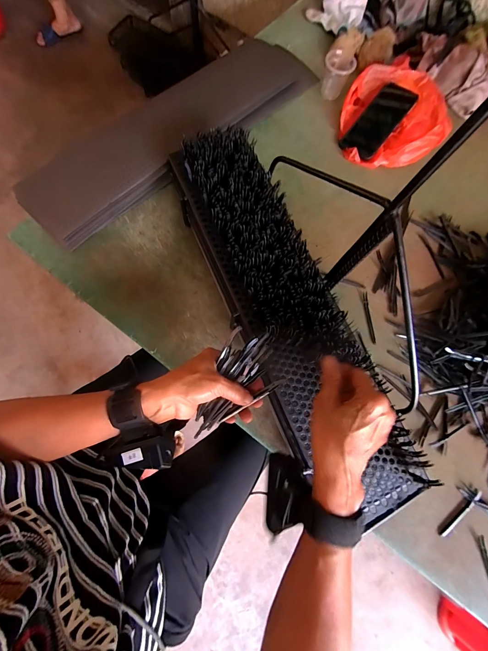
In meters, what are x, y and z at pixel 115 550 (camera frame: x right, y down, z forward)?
(-0.147, 0.259, 0.324)

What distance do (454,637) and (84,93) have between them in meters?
2.38

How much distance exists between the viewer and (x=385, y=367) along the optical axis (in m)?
0.48

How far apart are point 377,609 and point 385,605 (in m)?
0.03

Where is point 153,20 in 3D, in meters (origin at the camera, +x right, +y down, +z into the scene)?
(-0.346, -1.175, 1.079)

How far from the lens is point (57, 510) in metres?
0.28

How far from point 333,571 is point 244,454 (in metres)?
0.26

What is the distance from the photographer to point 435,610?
83.7 cm

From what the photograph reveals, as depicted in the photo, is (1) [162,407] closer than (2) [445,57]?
Yes

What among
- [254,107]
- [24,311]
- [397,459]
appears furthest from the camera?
[24,311]

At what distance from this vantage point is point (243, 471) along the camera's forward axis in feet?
1.51

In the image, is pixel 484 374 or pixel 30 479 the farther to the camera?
pixel 484 374

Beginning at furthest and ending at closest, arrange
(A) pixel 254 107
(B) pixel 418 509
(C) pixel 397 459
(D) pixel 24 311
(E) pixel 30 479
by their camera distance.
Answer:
(D) pixel 24 311
(A) pixel 254 107
(B) pixel 418 509
(C) pixel 397 459
(E) pixel 30 479

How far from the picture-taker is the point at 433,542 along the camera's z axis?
40.8cm

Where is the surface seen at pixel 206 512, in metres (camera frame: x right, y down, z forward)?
(-0.057, 0.287, 0.432)

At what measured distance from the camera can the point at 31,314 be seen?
1.00 meters

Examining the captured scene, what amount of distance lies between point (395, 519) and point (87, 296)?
1.935 feet

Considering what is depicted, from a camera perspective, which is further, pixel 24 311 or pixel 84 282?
pixel 24 311

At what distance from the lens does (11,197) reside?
1047 mm

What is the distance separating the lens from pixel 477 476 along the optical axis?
1.442ft

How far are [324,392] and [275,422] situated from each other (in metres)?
0.17

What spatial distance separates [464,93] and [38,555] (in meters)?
1.05

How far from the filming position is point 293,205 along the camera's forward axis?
0.54 meters
